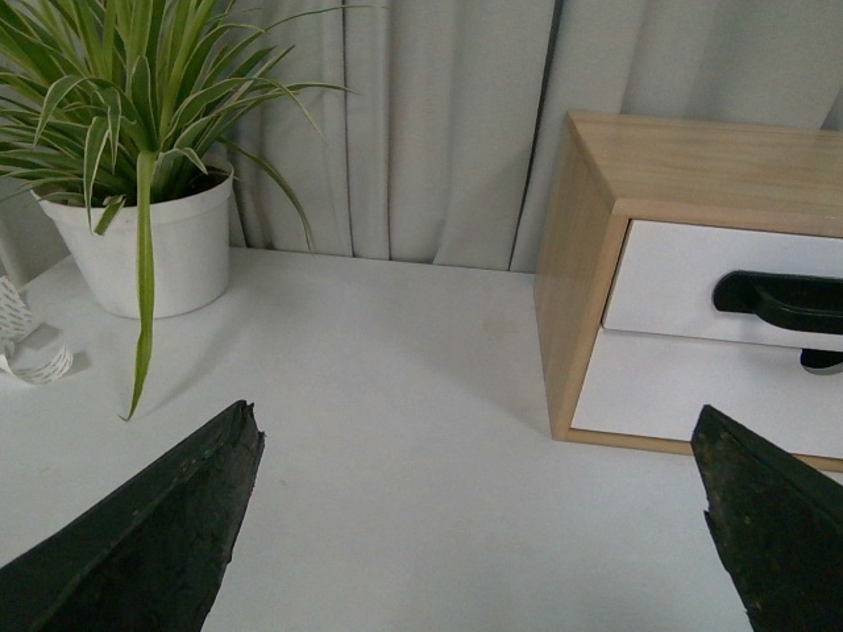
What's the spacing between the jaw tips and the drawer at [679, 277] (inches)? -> About 11.3 inches from the drawer at [679, 277].
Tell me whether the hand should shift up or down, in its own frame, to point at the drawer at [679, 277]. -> Move the gripper down.
